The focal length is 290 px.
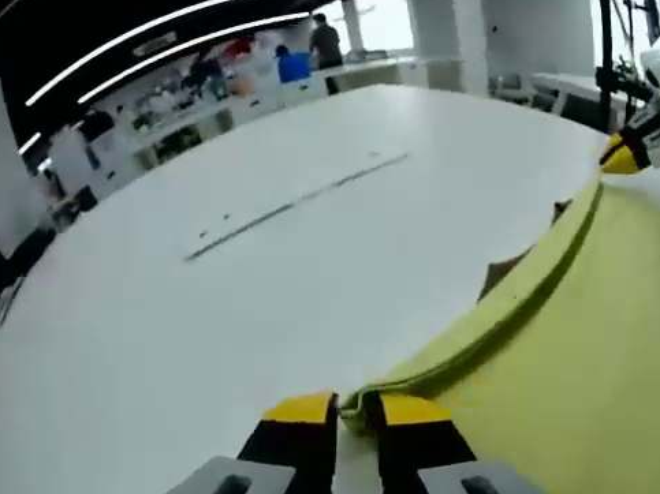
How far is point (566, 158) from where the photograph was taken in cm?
28.5

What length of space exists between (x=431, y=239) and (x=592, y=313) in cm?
13.0

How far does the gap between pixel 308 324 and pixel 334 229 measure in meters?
0.098

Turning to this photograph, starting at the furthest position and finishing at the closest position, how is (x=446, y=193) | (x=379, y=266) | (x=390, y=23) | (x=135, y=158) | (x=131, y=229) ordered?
1. (x=390, y=23)
2. (x=135, y=158)
3. (x=131, y=229)
4. (x=446, y=193)
5. (x=379, y=266)

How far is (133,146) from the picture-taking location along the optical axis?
168.2cm

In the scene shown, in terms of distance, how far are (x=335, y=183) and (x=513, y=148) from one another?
25.3cm

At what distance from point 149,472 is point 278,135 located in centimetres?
57.3

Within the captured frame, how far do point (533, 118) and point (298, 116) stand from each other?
0.542 meters

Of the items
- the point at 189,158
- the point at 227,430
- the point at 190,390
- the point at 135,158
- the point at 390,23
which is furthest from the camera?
the point at 390,23

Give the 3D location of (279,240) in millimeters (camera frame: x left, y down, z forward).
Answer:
(45, -6, 255)

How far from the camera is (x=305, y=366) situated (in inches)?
5.96

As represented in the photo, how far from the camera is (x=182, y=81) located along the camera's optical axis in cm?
418.6

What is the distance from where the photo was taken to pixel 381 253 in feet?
0.695

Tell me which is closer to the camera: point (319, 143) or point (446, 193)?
point (446, 193)

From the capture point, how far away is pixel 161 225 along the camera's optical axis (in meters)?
0.356

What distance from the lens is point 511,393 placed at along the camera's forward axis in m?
0.101

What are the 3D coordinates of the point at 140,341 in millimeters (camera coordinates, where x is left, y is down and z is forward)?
(159, 74, 193)

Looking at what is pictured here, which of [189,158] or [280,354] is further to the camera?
[189,158]

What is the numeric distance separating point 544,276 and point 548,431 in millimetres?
92

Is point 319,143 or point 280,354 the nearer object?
point 280,354

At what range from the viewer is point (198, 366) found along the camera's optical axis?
0.165m

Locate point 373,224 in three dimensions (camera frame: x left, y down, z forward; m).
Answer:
(-0.037, -0.019, 0.242)

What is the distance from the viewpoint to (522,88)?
2.095m
